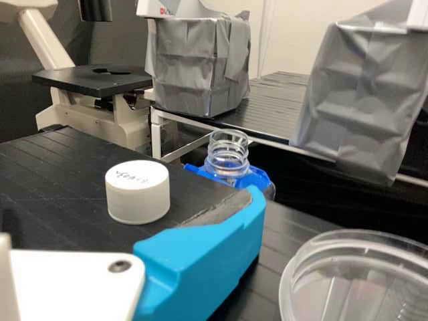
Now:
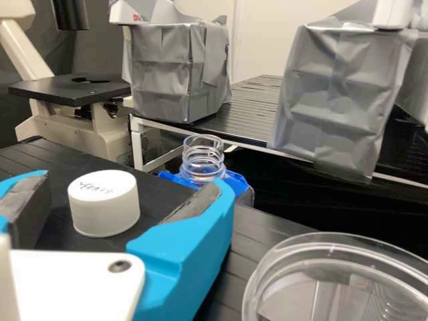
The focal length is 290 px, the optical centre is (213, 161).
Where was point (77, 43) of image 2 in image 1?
[95, 34]
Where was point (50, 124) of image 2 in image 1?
[71, 113]
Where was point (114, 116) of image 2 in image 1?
[133, 108]
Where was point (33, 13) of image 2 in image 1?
[56, 2]
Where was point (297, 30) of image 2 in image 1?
[327, 28]
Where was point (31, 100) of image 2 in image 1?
[52, 89]
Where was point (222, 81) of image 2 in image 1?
[243, 77]
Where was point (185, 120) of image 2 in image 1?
[206, 114]
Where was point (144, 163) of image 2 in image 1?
[162, 155]
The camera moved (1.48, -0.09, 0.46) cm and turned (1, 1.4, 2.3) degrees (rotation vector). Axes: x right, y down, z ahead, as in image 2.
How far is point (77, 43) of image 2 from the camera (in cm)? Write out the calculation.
Match in image 1: (95, 34)
Lens distortion: small
With the camera's turn undone = (95, 34) rotated by (-1, -1.4, -2.3) degrees = (83, 44)
Shift in x = 83 - 77 = 6 px, too small to triangulate
Depth ~ 88.3 cm
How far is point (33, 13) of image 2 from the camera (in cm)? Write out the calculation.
Match in image 1: (56, 2)
Lens distortion: small
With the camera's turn undone = (56, 2) rotated by (-1, -1.4, -2.3) degrees = (42, 13)
Shift in x = 42 - 33 = 9 px, too small to triangulate
Depth ~ 56.9 cm
